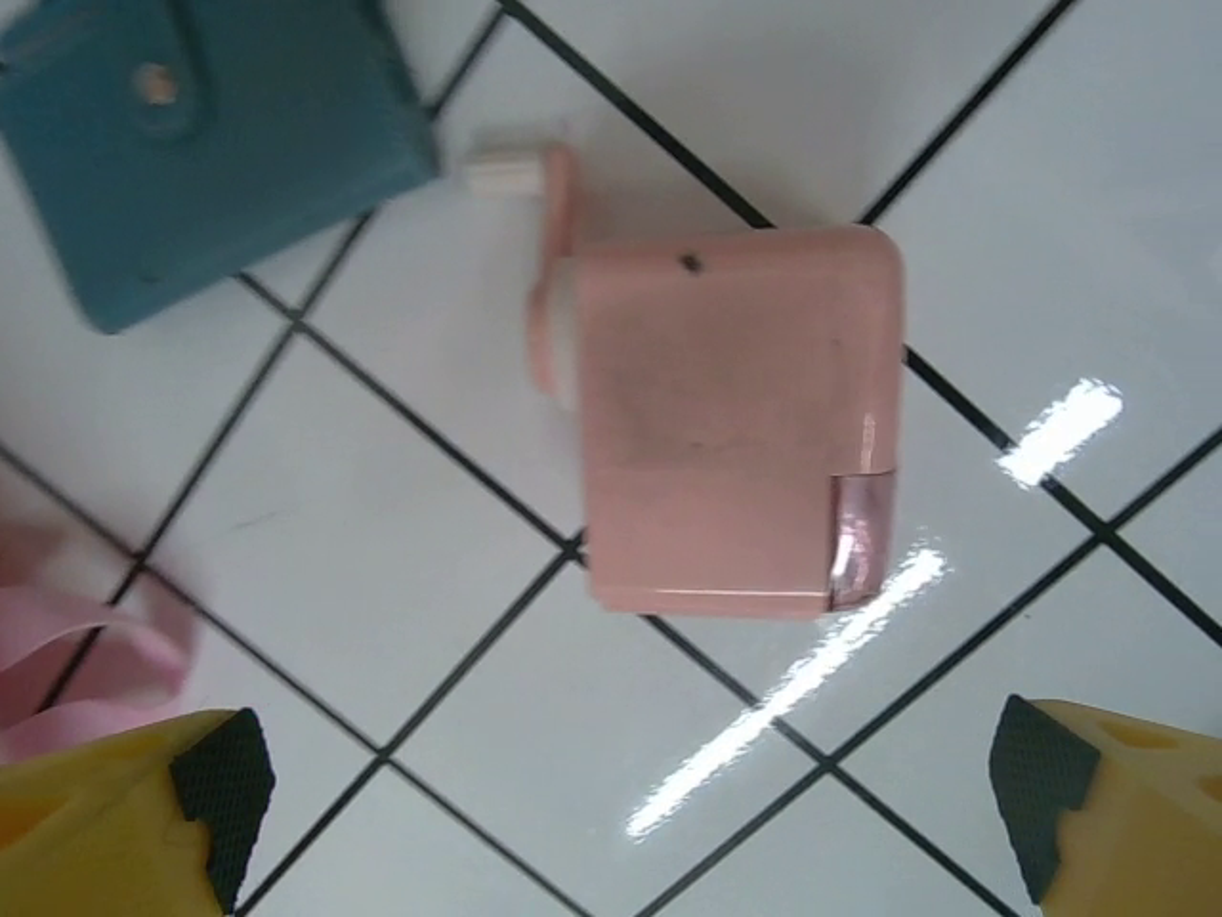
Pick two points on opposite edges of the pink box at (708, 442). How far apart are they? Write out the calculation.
Actual size: about 7.5 cm
Endpoints: (697, 613), (722, 238)
Size in pixels = sqrt((722 - 697)^2 + (613 - 238)^2) = 376 px
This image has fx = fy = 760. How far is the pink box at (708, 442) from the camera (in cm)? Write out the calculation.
Distance from the camera = focal length * actual size / size in pixels = 760 * 7.5 / 376 = 15.2 cm
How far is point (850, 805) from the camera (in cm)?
22.5
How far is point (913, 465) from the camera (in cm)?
19.6
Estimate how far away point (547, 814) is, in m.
0.242
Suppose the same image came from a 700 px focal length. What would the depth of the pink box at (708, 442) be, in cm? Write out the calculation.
Distance from the camera = focal length * actual size / size in pixels = 700 * 7.5 / 376 = 14.0 cm
